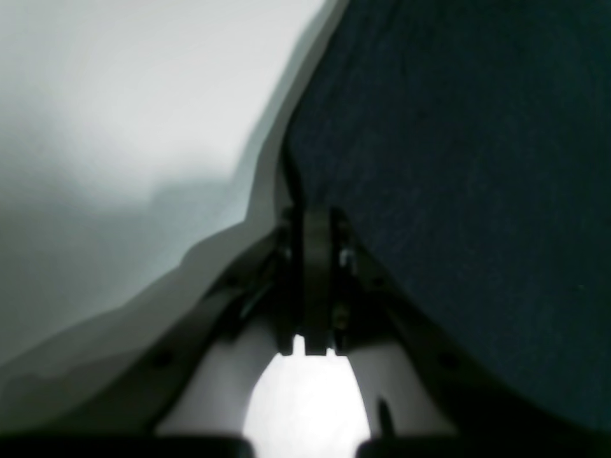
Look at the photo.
- camera range gap the surface at (219, 77) over the surface at (81, 196): 2.2 cm
- the surface at (165, 214) depth: 11.0 cm
- true distance the surface at (158, 201) to the surface at (83, 97): 3.8 cm
- depth at the surface at (151, 233): 10.7 cm
- depth of the surface at (158, 201): 10.9 cm
- estimated depth of the surface at (83, 97): 10.5 cm
